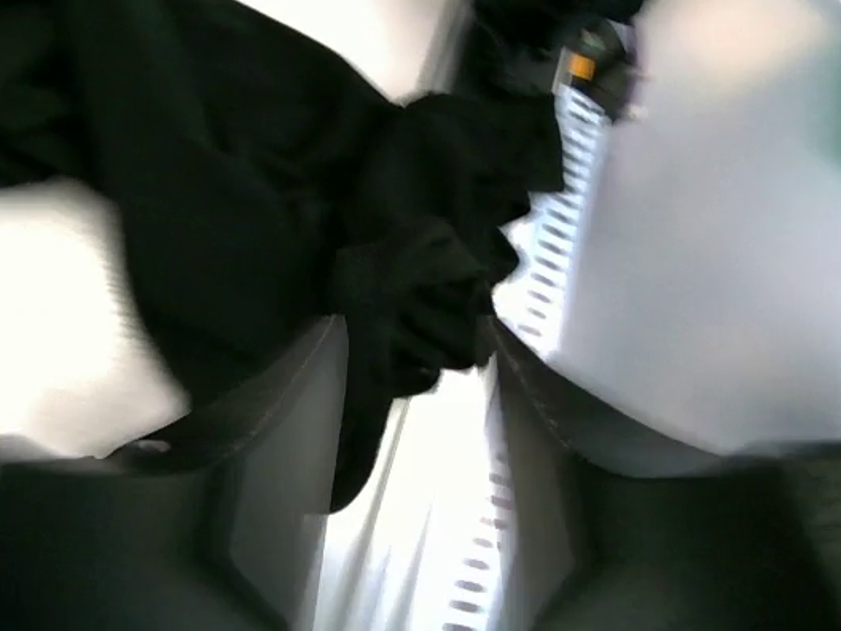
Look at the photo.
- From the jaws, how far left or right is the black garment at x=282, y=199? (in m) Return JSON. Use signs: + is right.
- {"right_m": -0.057}
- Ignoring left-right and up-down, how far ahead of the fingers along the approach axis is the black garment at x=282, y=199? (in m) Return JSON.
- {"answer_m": 0.113}
